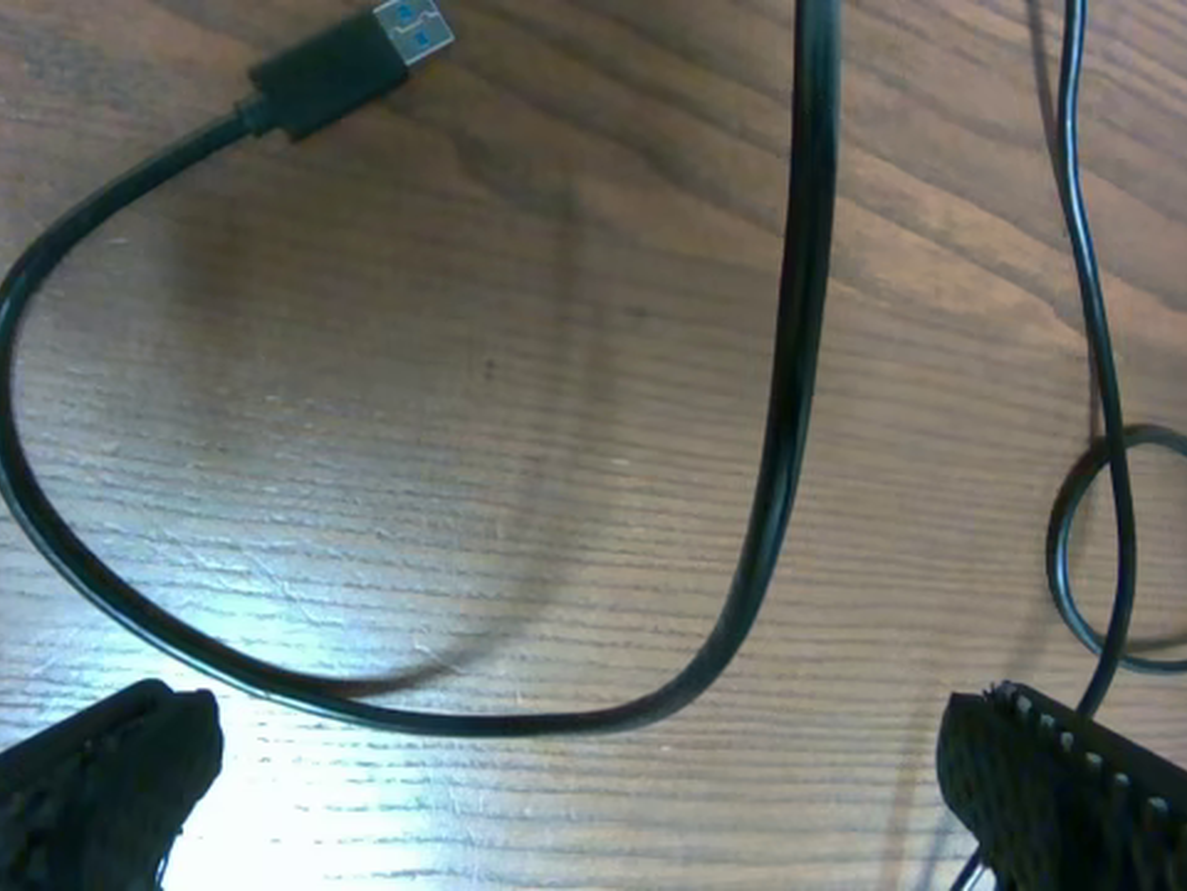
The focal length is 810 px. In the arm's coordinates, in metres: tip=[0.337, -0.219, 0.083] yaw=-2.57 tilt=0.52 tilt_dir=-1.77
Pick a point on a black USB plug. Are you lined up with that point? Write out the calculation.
Black USB plug: at (349, 63)
Spot straight below the gripper: (429, 561)
Error right in the image ≈ -0.016 m
Error up in the image ≈ 0.103 m
Image right, in the arm's axes = (cos(yaw), sin(yaw)) = (cos(-2.57), sin(-2.57)) = (-0.841, -0.541)
Image up, in the arm's axes = (-sin(yaw), cos(yaw)) = (0.541, -0.841)
Move = error right × image right + error up × image up = -0.016 × (-0.841, -0.541) + 0.103 × (0.541, -0.841) = (0.069, -0.078) m
Target = tip + move = (0.337, -0.219) + (0.069, -0.078) = (0.406, -0.297) m
Length of the move = √(0.069² + (-0.078)²) = 0.104 m
Lined up (within 0.02 m)? 0.104 ≥ 0.02, so no
